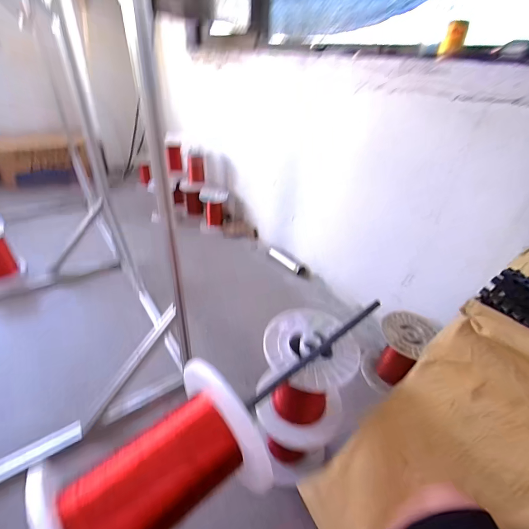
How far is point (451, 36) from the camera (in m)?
0.786
